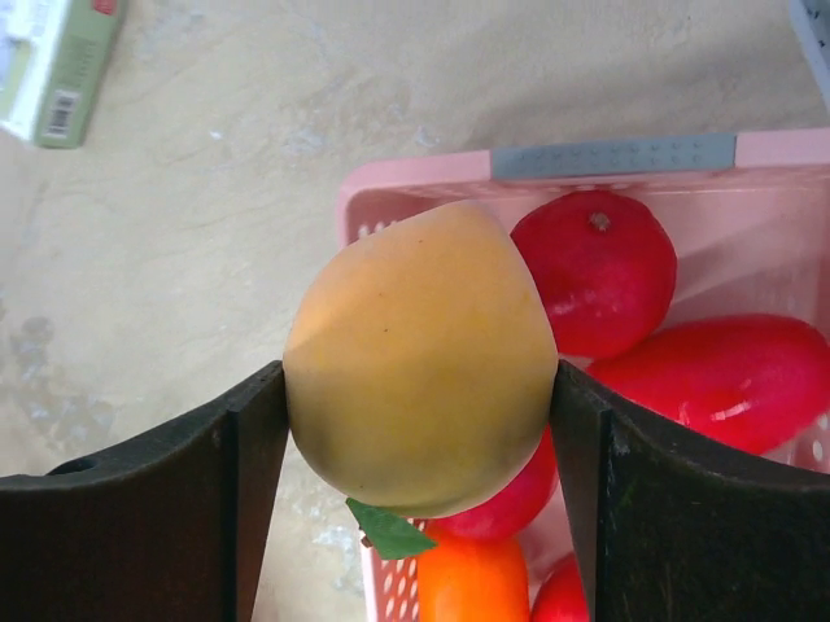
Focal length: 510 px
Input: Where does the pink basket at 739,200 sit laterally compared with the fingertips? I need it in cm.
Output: right: 14.7 cm
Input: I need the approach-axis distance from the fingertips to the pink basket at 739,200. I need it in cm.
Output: about 10.7 cm
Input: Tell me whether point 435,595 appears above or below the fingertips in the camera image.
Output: below
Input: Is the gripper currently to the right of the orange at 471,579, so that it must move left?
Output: no
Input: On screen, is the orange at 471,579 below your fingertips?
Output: yes
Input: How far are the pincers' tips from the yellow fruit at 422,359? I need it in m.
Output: about 0.028 m
